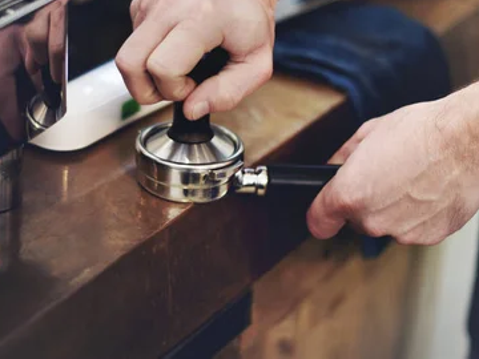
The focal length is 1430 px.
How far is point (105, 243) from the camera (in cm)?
87.2
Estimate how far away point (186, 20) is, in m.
0.917
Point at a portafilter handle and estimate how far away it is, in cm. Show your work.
Position in the image: (284, 178)
Opposite edges: (236, 182), (337, 172)
Apparent size = sqrt((337 - 236)^2 + (182 - 172)^2) = 101 px
Actual size: about 6.6 cm
Depth = focal length * actual size / apparent size = 1430 * 6.6 / 101 = 93.4 cm
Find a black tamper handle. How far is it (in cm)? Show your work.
Position in the image: (205, 122)
Opposite edges: (184, 142), (217, 48)
Apparent size = sqrt((217 - 184)^2 + (142 - 48)^2) = 100 px
Actual size: about 6.5 cm
Depth = focal length * actual size / apparent size = 1430 * 6.5 / 100 = 93.0 cm
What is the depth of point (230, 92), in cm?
93.5
